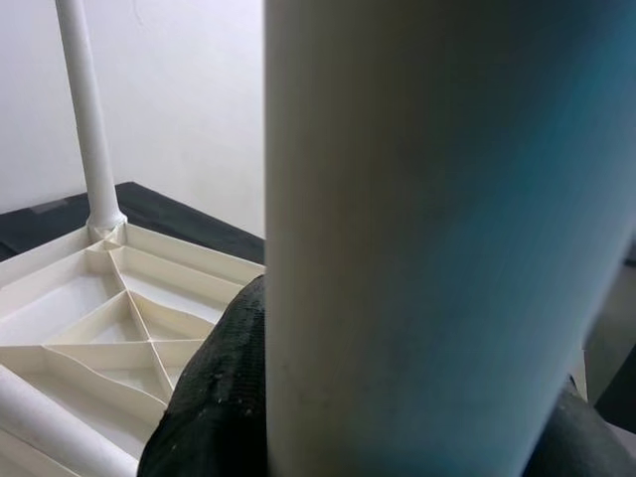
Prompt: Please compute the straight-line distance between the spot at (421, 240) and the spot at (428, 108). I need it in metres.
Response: 0.018

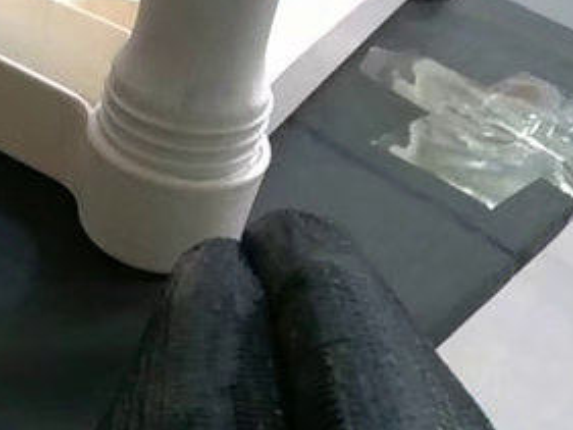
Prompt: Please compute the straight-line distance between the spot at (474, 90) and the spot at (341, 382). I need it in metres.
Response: 0.379

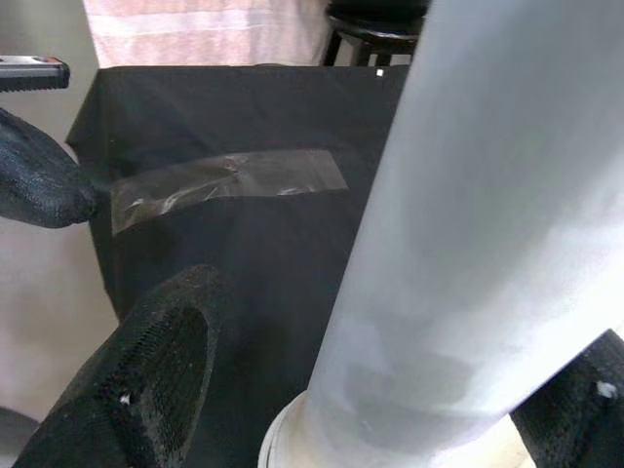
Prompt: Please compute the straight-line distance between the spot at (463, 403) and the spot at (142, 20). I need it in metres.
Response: 0.834

